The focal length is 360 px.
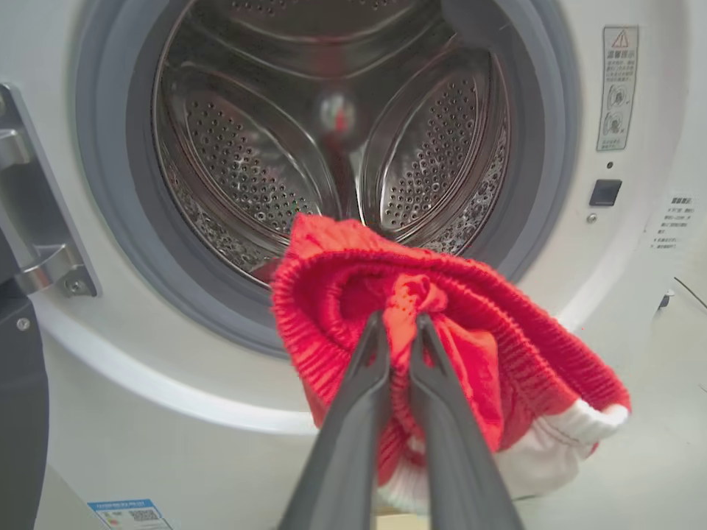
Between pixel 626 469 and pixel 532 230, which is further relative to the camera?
pixel 626 469

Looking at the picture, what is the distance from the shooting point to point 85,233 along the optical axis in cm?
24.0

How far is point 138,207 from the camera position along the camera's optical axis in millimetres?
233

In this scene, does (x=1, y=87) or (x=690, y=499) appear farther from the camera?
(x=690, y=499)

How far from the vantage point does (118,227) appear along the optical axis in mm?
238

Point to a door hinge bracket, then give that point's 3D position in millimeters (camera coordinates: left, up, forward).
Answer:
(18, 192), at (190, 41, 216)

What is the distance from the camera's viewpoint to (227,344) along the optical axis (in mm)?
298

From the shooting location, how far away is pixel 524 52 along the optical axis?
19.5cm

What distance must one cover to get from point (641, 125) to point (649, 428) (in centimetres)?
60.7

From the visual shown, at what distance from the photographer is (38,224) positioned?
0.228m

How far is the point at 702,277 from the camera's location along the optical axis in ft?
3.242

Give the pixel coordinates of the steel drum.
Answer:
(334, 132)

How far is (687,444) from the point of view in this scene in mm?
539

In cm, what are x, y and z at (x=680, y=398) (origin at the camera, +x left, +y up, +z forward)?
(-62.8, -26.0, 61.8)

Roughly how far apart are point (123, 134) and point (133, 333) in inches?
5.77

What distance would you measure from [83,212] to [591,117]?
0.327 metres

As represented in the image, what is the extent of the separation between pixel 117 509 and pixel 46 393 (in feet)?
0.715

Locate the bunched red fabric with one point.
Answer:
(482, 324)

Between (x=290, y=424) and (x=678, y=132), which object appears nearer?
(x=678, y=132)

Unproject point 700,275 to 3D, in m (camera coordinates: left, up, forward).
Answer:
(-1.084, -0.036, 0.995)
